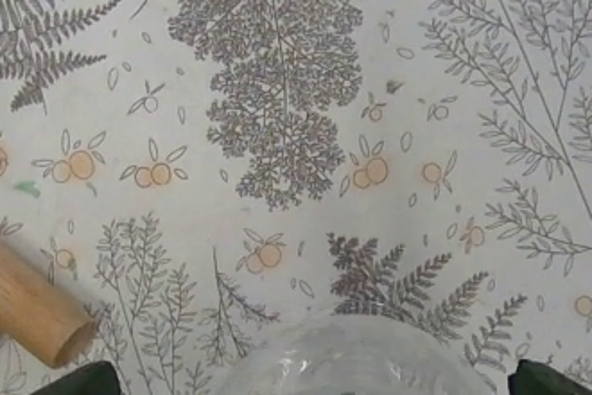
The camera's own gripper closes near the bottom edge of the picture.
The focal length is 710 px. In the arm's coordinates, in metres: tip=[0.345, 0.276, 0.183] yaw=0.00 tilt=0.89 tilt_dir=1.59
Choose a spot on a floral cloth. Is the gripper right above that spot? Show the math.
Floral cloth: pixel (548, 105)
Where the gripper would land: (331, 336)
Error right in the picture ~ 0.095 m
Error up in the picture ~ 0.101 m
Picture right, in the arm's axes = (cos(yaw), sin(yaw)) = (cos(0.00), sin(0.00)) = (1.000, 0.000)
Picture up, in the arm's axes = (-sin(yaw), cos(yaw)) = (0.000, 1.000)
Move = error right * picture right + error up * picture up = 0.095 * (1.000, 0.000) + 0.101 * (0.000, 1.000) = (0.095, 0.101) m
Target = tip + move = (0.345, 0.276) + (0.095, 0.101) = (0.440, 0.377) m
Distance to move = sqrt(0.095**2 + 0.101**2) = 0.139 m
Lined up (within 0.02 m)? 0.139 >= 0.02, so no
